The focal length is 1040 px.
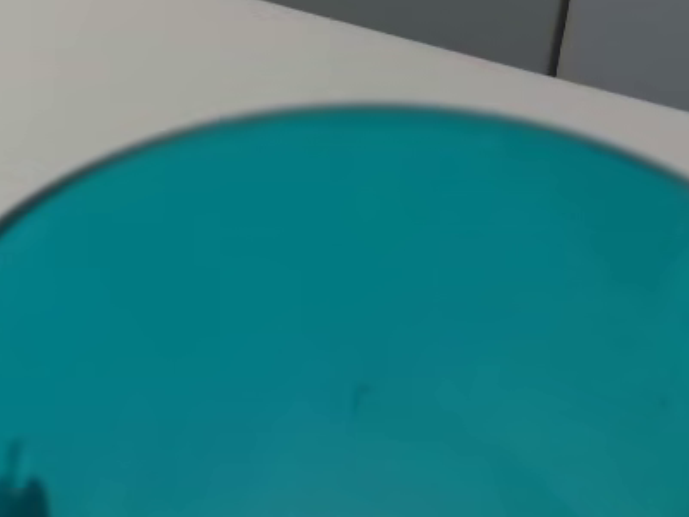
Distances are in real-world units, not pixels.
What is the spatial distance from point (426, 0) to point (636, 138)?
180 millimetres

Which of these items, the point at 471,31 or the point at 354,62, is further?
the point at 471,31

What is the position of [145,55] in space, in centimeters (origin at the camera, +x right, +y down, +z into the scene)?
(-6.1, -6.2, 32.2)

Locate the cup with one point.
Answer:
(365, 344)

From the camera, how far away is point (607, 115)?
0.309 metres

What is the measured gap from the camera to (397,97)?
0.311 metres

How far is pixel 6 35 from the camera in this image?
32.6cm

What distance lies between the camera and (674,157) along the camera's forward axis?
0.297 metres

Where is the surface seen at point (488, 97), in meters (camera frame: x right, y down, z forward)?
(0.043, -0.049, 0.314)

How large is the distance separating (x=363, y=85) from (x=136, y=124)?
0.227ft

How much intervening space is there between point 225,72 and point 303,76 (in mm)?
24

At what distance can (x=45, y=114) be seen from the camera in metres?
0.298

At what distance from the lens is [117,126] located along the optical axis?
296 mm

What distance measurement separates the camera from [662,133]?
1.000 feet

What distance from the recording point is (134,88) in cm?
31.0

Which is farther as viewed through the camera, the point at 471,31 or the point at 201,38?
the point at 471,31

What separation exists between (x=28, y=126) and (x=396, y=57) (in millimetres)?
113
